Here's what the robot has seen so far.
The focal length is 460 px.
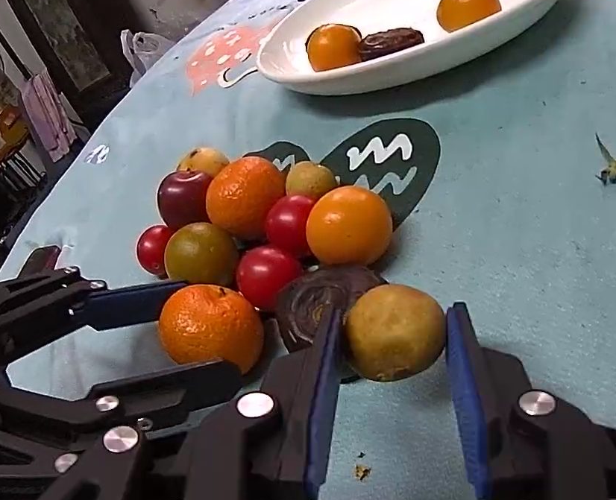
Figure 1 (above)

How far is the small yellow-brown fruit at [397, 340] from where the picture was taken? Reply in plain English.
The z-distance from the camera to the small yellow-brown fruit at [397, 340] is 11.0 cm.
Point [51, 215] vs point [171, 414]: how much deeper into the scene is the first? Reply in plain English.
Subtracting the depth of point [171, 414] from that of point [51, 215] gives 33.8 cm.
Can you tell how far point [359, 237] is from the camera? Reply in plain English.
Point [359, 237] appears at a camera distance of 17.6 cm.
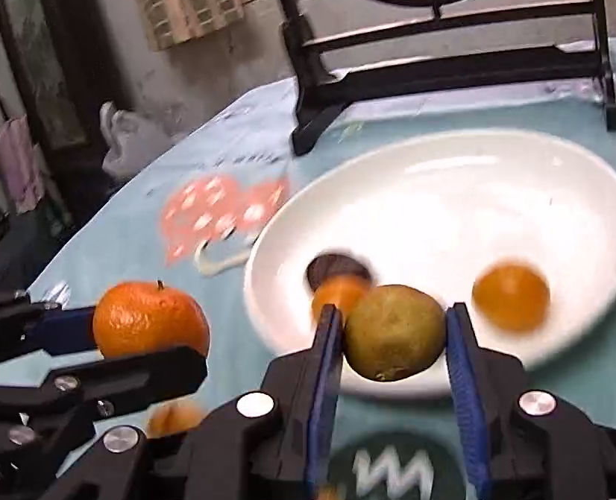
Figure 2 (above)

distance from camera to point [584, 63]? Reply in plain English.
The image puts point [584, 63] at a depth of 37.8 cm.
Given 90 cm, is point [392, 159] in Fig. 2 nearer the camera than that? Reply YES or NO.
YES
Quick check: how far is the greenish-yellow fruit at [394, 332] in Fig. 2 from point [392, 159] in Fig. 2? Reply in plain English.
The distance from the greenish-yellow fruit at [394, 332] in Fig. 2 to point [392, 159] in Fig. 2 is 29.5 cm.
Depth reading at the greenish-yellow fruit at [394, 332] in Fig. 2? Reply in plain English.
The distance from the camera to the greenish-yellow fruit at [394, 332] in Fig. 2 is 10.9 cm.
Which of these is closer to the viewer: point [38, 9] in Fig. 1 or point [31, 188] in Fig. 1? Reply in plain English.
Of the two, point [38, 9] in Fig. 1 and point [31, 188] in Fig. 1, the one nearest the camera is point [38, 9] in Fig. 1.
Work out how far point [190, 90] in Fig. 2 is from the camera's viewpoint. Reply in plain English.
Relative to the camera, point [190, 90] in Fig. 2 sits at a depth of 147.4 cm.
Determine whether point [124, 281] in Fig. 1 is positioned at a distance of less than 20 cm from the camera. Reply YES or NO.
NO
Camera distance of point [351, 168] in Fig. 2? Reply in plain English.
Looking through the camera, point [351, 168] in Fig. 2 is about 38.6 cm away.
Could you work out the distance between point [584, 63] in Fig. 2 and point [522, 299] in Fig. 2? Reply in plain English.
Going straight from point [584, 63] in Fig. 2 to point [522, 299] in Fig. 2 covers 32.6 cm.
